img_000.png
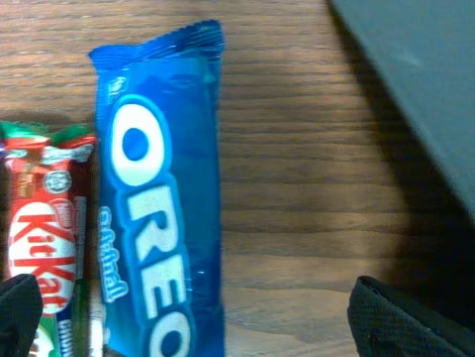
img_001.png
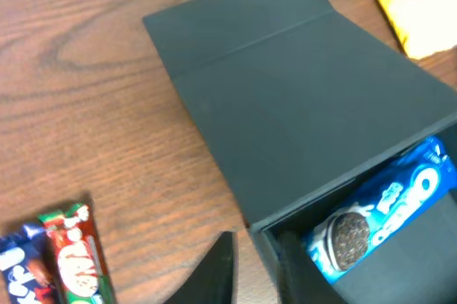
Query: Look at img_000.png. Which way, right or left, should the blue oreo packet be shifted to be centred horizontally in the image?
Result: right
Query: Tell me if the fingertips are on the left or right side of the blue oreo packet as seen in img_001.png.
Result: left
